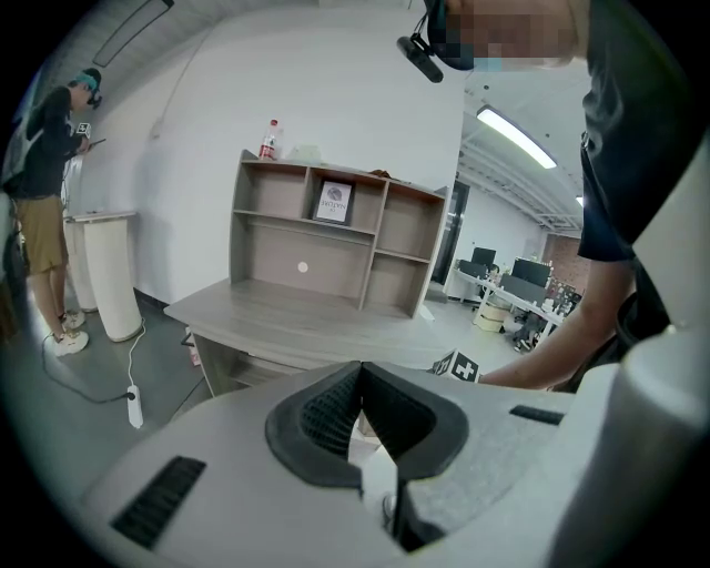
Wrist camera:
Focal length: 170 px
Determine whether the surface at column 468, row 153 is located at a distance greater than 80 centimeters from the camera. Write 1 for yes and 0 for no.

1

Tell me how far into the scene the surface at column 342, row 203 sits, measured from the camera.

roughly 67.7 centimeters

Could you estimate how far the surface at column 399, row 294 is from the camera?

roughly 83.7 centimeters

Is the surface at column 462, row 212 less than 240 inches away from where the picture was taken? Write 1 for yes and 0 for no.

1

